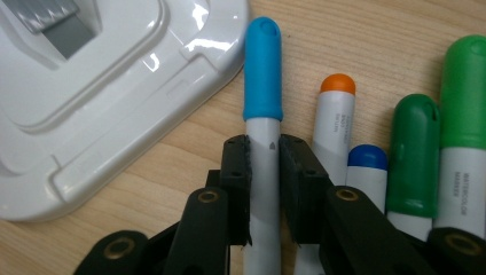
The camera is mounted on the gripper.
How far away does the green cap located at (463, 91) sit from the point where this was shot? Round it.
9 cm
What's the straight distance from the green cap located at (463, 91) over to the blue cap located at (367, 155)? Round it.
4 cm
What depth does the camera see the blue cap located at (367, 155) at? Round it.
9 cm
